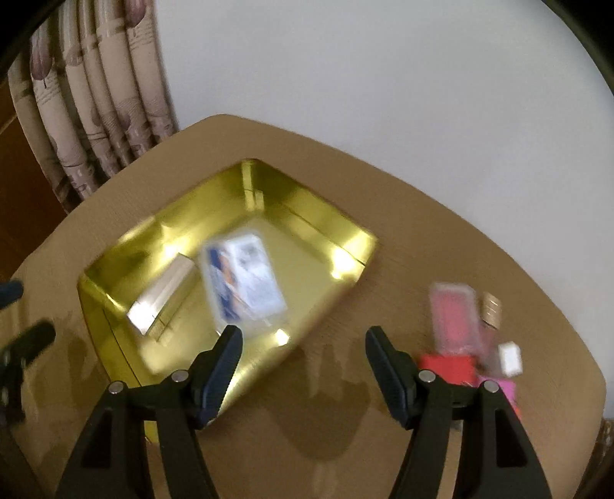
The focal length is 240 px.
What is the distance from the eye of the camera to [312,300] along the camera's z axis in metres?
0.212

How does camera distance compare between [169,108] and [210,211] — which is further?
[169,108]

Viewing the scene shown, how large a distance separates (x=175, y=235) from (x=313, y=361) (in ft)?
0.630

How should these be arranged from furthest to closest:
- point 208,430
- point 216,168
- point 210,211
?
1. point 216,168
2. point 210,211
3. point 208,430

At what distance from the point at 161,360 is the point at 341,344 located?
0.534 ft

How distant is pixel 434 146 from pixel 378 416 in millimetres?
340

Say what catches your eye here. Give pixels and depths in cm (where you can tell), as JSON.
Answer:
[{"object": "red block", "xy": [445, 369], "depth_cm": 17.4}, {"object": "small white block", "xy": [510, 359]}, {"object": "pink translucent flat case", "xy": [455, 315], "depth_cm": 20.0}]

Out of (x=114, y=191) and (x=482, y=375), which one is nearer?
(x=482, y=375)

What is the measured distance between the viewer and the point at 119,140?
1.647 ft

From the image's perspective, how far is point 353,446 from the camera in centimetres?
14.9

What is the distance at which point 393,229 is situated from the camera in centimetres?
28.0

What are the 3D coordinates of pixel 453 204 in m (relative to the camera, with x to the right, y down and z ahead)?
(0.238, -0.092, 0.314)

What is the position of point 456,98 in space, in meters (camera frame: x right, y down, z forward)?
(0.196, -0.211, 0.201)

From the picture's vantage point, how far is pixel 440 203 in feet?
1.074

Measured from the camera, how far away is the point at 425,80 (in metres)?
0.209

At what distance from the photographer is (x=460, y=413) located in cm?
5.6

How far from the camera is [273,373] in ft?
0.590

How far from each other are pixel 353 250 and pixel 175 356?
20.0 cm
